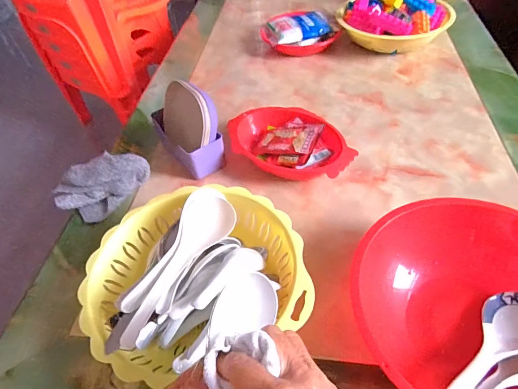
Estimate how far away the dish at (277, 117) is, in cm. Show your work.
Edge pixels: (230, 119), (345, 167)
True span ≈ 20.8 cm
Span in pixels = sqrt((345 - 230)^2 + (167 - 119)^2) = 125 px
Focal length ≈ 360 px
Depth = focal length * true span / span in pixels = 360 * 20.8 / 125 = 59.9 cm
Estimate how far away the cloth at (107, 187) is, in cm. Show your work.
Edge pixels: (54, 203), (150, 166)
True span ≈ 16.3 cm
Span in pixels = sqrt((150 - 54)^2 + (203 - 166)^2) = 103 px
Depth = focal length * true span / span in pixels = 360 * 16.3 / 103 = 57.0 cm
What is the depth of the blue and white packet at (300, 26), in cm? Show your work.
Edge pixels: (268, 37), (332, 25)
True span ≈ 15.4 cm
Span in pixels = sqrt((332 - 268)^2 + (37 - 25)^2) = 65 px
Depth = focal length * true span / span in pixels = 360 * 15.4 / 65 = 85.3 cm
